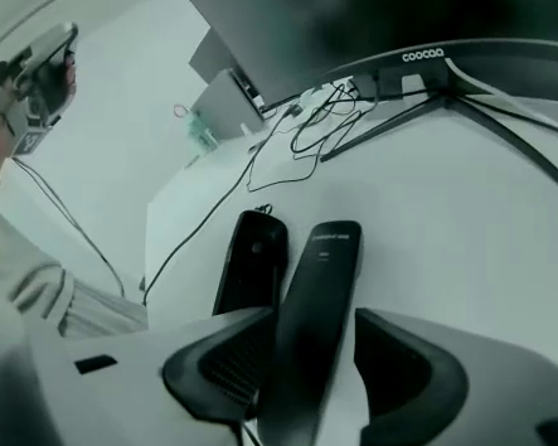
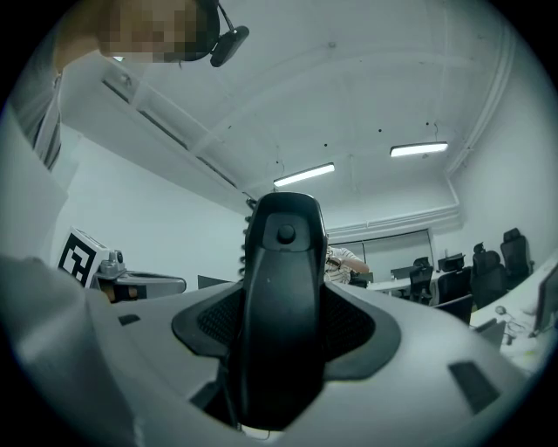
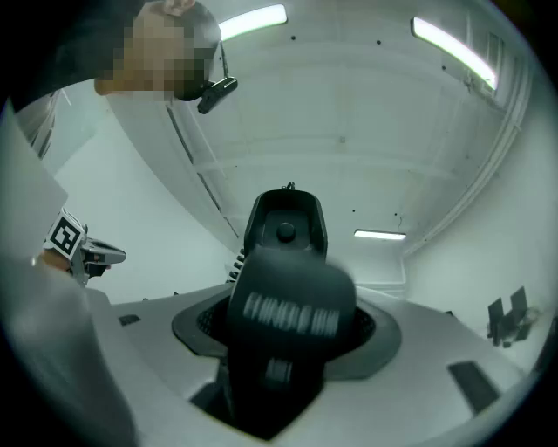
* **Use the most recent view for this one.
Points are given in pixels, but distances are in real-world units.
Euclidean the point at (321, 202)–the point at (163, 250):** 326.0 centimetres
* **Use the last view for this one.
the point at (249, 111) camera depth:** 161.7 centimetres
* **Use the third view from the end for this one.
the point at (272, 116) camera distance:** 82.7 centimetres
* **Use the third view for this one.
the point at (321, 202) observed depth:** 280.8 centimetres
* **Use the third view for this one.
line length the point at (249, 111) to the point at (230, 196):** 214.7 centimetres
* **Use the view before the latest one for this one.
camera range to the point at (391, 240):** 272.3 centimetres
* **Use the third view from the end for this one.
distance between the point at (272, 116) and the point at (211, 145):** 43.2 centimetres
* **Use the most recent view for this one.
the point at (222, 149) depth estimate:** 221.2 centimetres
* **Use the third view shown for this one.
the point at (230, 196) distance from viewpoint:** 329.7 centimetres
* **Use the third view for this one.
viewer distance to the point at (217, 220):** 353.6 centimetres
